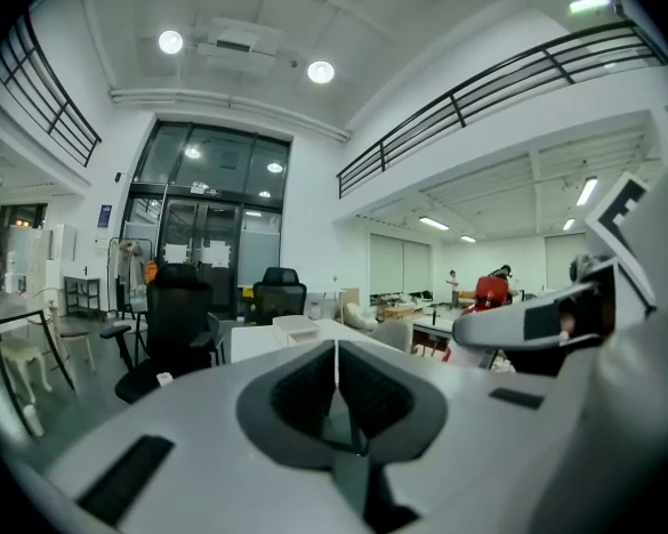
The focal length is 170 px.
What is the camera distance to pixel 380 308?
4.762 m

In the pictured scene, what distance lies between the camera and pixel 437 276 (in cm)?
636.3

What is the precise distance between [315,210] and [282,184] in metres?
1.044

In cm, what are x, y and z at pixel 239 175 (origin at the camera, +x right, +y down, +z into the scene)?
(-212.8, -203.2, 328.4)

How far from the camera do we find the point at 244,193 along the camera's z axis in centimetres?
329.9

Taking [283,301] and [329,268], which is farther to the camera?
[329,268]

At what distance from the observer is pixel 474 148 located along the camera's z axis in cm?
137.2

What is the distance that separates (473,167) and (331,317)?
12.229ft

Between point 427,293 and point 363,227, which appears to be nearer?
point 363,227

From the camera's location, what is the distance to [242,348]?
0.712m

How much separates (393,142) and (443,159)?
1242 millimetres

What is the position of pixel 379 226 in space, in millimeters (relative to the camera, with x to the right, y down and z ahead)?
(1354, -1199, 4925)

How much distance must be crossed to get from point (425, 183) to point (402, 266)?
3.742m

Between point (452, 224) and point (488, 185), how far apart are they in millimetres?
2295

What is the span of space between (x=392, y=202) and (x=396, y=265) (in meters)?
2.511

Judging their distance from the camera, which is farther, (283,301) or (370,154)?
(370,154)

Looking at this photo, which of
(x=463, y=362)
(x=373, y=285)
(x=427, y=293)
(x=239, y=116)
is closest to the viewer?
(x=463, y=362)

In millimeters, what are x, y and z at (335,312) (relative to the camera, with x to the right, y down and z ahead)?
(24, 1039, 3909)

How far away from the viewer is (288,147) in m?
3.861

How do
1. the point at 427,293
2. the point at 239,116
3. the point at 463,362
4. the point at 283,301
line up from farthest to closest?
the point at 427,293
the point at 239,116
the point at 283,301
the point at 463,362

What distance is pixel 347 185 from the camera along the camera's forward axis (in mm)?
3898

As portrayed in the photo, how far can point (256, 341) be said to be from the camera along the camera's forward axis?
31.78 inches

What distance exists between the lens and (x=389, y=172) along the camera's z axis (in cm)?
252.8
